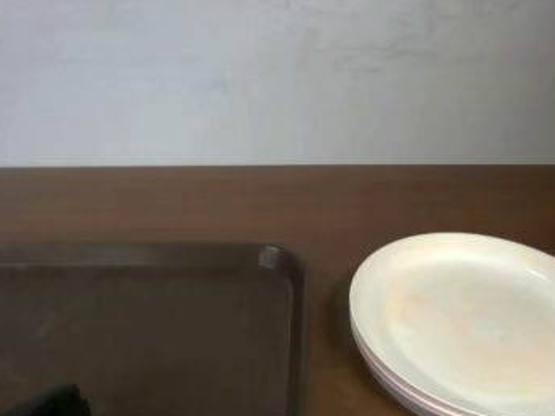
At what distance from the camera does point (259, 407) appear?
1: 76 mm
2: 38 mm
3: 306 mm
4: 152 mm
3: 306 mm

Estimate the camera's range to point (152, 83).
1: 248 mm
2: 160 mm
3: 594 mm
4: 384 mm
3: 594 mm

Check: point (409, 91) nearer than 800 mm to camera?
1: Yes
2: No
1: Yes

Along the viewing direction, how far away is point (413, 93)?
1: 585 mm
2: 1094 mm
1: 585 mm

